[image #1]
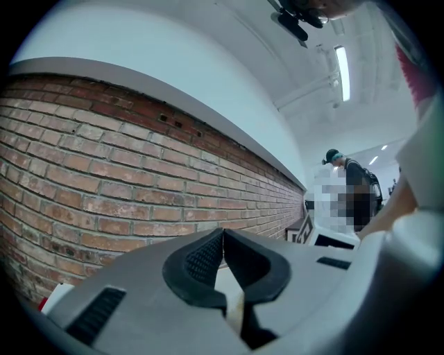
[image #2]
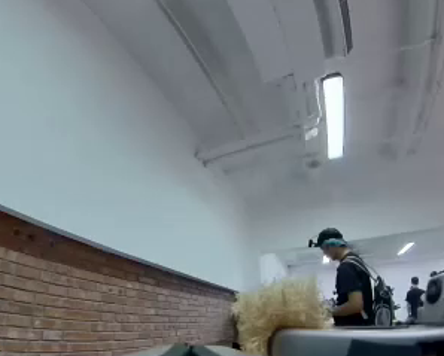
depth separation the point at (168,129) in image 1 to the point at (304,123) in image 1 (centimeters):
189.4
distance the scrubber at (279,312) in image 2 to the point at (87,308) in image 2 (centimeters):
136.6
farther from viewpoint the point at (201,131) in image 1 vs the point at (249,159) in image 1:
point at (249,159) in image 1
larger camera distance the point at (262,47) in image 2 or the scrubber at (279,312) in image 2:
point at (262,47) in image 2
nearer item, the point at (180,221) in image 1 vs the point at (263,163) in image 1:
point at (180,221) in image 1
